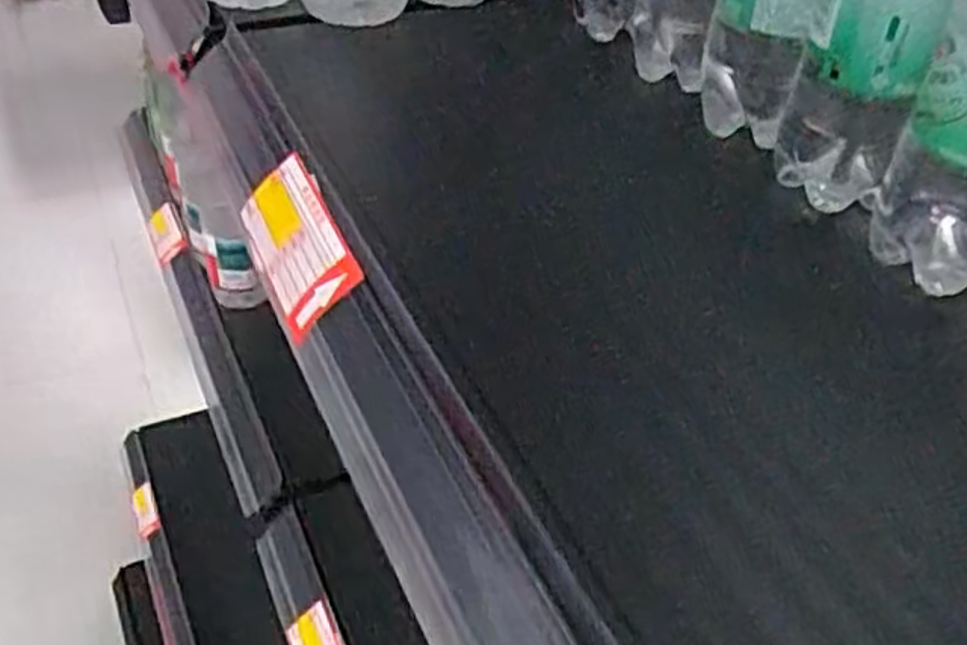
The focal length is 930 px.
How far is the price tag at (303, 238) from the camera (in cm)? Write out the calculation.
Endpoints: (262, 179), (329, 311)
Actual size ≈ 6.0 cm
Size in the image = √((329 − 262)² + (311 − 179)²) = 148 px
Depth = focal length × actual size / size in the image = 930 × 6.0 / 148 = 37.7 cm
